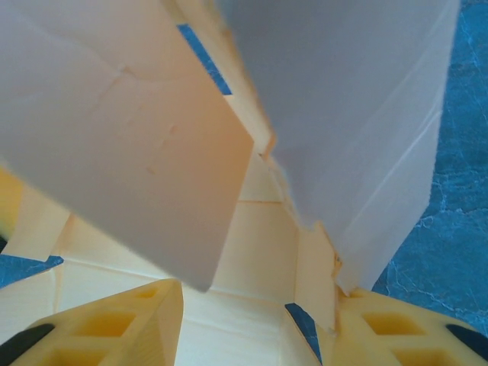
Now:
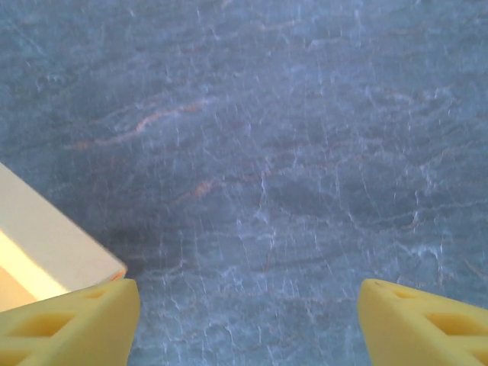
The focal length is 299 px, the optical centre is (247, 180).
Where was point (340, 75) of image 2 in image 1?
out of view
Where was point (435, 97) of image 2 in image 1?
out of view
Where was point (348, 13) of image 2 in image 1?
out of view
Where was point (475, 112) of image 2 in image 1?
out of view
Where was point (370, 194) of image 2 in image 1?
out of view
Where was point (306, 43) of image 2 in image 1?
out of view
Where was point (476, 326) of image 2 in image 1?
on the gripper
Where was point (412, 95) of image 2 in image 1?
out of view
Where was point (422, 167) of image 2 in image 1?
out of view
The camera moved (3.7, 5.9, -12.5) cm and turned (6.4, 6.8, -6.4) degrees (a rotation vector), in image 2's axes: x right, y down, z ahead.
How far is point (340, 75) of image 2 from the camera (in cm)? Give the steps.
Same point in image 1: out of view, so can't triangulate
Depth ≈ 31.9 cm
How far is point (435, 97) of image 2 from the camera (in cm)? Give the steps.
Same point in image 1: out of view, so can't triangulate
Depth ≈ 29.0 cm
